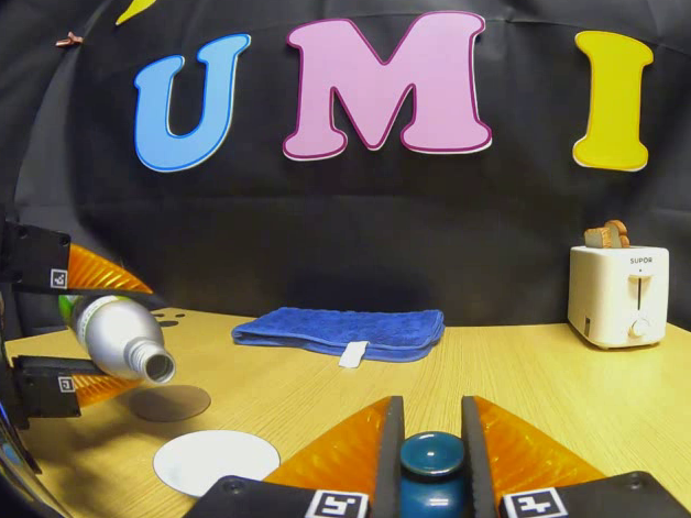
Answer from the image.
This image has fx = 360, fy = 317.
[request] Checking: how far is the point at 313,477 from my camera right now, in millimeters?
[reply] Maybe 83 mm.
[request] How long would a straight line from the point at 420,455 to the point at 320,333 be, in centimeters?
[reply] approx 52.6 cm
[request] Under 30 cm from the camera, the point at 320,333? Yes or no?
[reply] no
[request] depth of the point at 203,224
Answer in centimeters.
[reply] Around 75.6 cm.
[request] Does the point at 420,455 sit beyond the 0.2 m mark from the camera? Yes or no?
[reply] no
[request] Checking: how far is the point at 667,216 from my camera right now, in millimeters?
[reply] Roughly 450 mm from the viewpoint.
